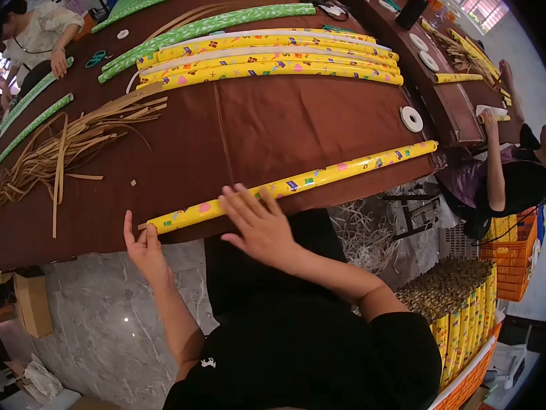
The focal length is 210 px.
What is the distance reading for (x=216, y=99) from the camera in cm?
39.9

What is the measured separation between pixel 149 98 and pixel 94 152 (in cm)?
18.4

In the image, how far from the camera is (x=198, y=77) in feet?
1.234

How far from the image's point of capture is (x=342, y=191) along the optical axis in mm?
411

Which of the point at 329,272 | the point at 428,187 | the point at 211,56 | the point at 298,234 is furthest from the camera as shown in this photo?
the point at 428,187

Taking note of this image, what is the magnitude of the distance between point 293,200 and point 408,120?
0.391 meters

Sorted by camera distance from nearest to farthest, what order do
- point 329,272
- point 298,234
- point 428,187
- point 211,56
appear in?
point 329,272
point 211,56
point 298,234
point 428,187

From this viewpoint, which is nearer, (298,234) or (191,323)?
(191,323)

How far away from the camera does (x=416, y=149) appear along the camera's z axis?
1.322ft

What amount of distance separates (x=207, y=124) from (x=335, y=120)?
0.906 feet

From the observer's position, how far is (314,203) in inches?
16.05

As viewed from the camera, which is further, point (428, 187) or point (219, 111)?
point (428, 187)

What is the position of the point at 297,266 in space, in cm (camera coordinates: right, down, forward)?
(4.1, 10.3, 34.1)

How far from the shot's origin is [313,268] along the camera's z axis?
339 mm

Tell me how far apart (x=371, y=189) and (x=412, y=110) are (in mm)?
276

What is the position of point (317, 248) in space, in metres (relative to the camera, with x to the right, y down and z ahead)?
(0.125, 0.120, 0.574)

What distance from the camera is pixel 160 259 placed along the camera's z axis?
30.6 cm

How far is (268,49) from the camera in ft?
1.301

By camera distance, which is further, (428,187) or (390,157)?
(428,187)

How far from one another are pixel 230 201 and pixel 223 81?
0.932 feet

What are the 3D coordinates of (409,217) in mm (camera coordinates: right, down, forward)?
(823, 74, 1068)

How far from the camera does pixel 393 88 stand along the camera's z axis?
0.452 meters

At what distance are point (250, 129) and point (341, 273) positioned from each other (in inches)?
12.52
